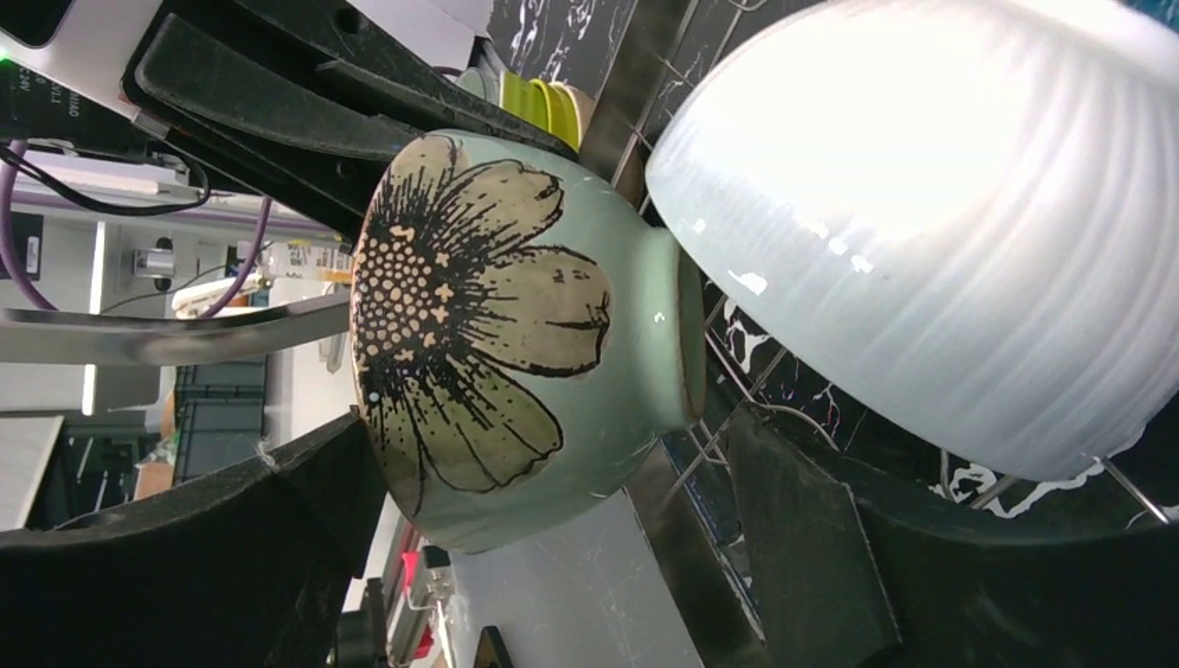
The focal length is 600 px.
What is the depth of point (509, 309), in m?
0.13
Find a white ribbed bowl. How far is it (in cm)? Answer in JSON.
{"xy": [922, 208], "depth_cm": 9.2}
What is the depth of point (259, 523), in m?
0.09
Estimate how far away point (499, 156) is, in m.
0.14
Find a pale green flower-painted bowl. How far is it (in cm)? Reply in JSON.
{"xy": [530, 302], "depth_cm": 12.6}
